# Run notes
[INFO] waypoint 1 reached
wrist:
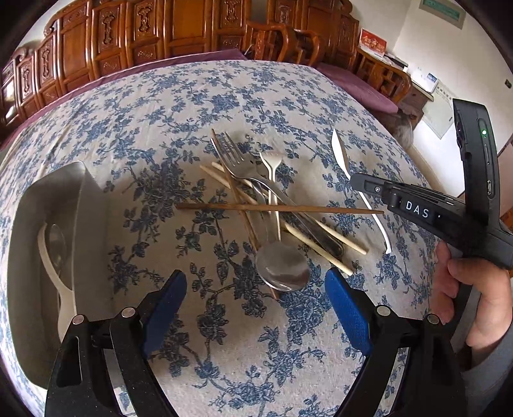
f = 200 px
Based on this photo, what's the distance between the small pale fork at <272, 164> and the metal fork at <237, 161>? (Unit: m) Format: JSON {"value_m": 0.042}
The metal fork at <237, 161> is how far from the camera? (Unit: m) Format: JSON {"value_m": 0.217}
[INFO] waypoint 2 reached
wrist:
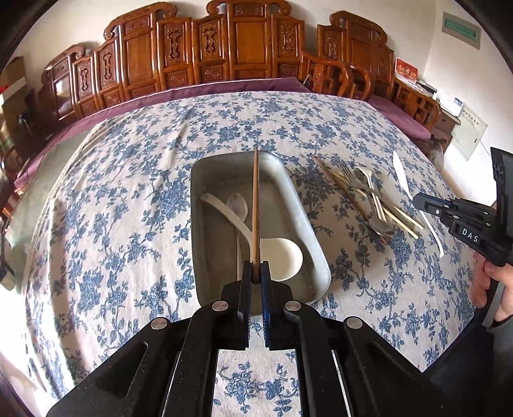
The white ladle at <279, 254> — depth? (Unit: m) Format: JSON {"value_m": 0.211}
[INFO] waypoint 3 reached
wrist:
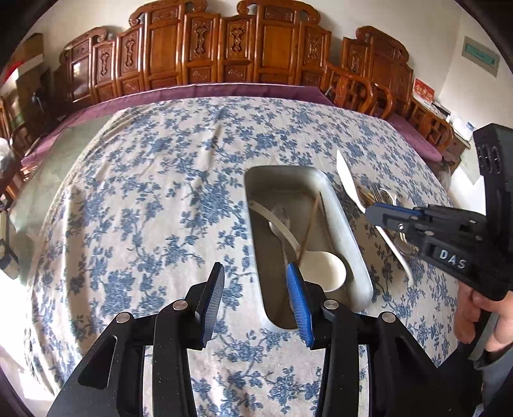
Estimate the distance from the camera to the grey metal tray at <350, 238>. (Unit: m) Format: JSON {"value_m": 0.217}
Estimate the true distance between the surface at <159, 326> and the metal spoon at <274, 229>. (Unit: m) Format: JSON {"value_m": 0.214}
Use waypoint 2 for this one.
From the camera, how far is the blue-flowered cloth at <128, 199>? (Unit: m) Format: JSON {"value_m": 0.282}
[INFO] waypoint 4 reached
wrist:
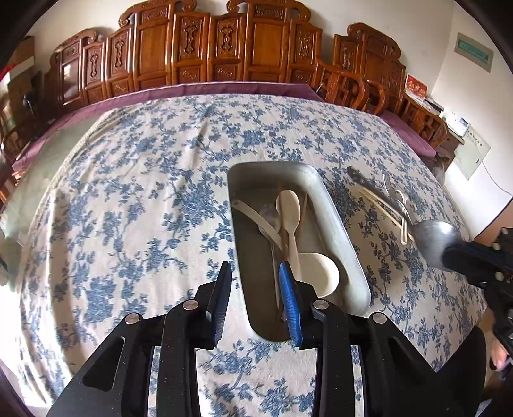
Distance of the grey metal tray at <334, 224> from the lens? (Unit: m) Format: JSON {"value_m": 0.222}
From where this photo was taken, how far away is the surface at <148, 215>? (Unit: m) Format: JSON {"value_m": 0.249}
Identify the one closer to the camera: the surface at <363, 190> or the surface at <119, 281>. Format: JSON {"value": "surface at <119, 281>"}
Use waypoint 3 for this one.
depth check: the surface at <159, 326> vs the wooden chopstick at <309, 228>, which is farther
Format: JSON {"value": "wooden chopstick at <309, 228>"}
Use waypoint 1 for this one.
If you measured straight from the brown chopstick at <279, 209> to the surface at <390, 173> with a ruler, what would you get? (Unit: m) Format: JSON {"value_m": 0.221}
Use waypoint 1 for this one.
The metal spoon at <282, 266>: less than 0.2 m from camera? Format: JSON {"value": true}
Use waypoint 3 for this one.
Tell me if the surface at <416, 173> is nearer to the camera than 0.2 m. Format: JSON {"value": false}
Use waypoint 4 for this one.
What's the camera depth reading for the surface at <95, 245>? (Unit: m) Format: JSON {"value_m": 0.209}
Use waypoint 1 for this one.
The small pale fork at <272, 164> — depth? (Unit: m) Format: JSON {"value_m": 0.200}
